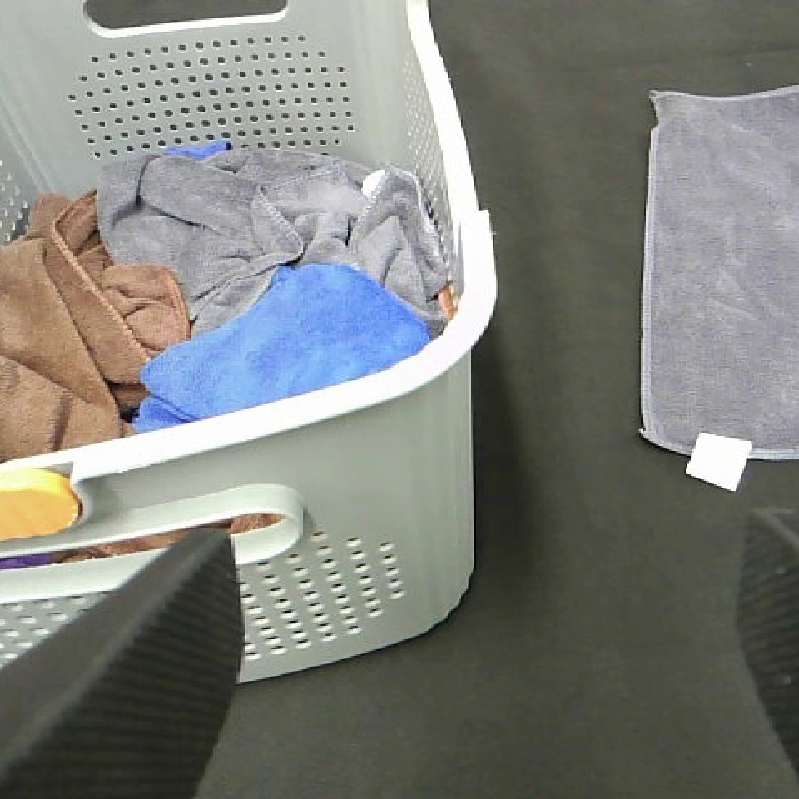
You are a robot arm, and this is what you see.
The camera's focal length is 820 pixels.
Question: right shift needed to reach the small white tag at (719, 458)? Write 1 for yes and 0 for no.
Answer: 1

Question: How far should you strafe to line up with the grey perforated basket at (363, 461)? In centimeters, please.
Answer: Roughly 3.4 cm to the left.

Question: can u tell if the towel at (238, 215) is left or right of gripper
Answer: Left for the towel at (238, 215).

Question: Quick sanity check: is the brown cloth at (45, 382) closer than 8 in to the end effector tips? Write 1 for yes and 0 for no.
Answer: 0

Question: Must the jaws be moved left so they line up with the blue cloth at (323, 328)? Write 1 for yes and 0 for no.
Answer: 1

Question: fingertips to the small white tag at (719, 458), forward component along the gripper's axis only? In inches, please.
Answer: About 11.1 in.

